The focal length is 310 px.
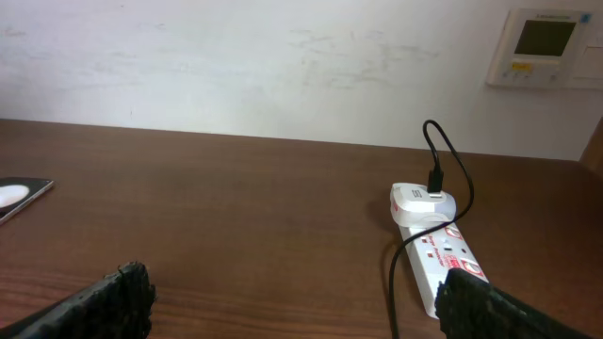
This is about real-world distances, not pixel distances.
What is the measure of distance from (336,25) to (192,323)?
1.602 ft

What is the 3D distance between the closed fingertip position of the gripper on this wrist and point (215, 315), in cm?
21.4

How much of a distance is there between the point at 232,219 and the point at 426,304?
0.239 metres

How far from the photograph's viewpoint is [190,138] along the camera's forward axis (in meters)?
0.608

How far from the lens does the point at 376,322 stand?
274 mm

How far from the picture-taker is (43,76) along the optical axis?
0.598 meters

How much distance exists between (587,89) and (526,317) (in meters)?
0.701

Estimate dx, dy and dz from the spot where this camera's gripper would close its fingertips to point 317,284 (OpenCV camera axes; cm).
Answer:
(2.0, 8.2, 21.3)

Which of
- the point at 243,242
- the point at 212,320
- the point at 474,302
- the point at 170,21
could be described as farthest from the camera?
the point at 170,21

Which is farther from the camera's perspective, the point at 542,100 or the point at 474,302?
the point at 542,100

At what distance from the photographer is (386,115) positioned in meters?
0.595

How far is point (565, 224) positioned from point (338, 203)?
31.8 cm

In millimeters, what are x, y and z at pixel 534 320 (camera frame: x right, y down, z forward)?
(48, 31, 61)

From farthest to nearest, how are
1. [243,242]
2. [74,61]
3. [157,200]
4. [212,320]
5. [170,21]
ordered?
[74,61], [170,21], [157,200], [243,242], [212,320]

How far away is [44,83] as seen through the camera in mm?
604

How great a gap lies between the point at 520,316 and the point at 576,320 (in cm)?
33.1

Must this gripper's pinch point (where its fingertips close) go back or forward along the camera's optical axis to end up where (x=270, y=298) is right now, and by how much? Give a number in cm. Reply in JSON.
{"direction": "forward", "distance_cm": 19.6}

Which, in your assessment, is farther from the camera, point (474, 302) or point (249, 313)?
point (249, 313)

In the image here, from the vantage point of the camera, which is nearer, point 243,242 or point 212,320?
point 212,320

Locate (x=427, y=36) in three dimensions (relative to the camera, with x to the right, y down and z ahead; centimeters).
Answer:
(22.2, -22.9, 52.5)

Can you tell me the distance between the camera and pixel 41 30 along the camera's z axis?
556mm

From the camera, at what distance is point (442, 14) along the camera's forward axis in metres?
0.507

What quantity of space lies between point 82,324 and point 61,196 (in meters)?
0.447

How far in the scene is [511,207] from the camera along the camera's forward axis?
45.4cm

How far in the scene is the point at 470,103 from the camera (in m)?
0.574

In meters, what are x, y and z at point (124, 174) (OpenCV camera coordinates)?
(-0.271, 0.009, 0.475)

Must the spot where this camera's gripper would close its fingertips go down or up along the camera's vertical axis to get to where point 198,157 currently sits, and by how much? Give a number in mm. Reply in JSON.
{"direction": "up", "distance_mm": 54}
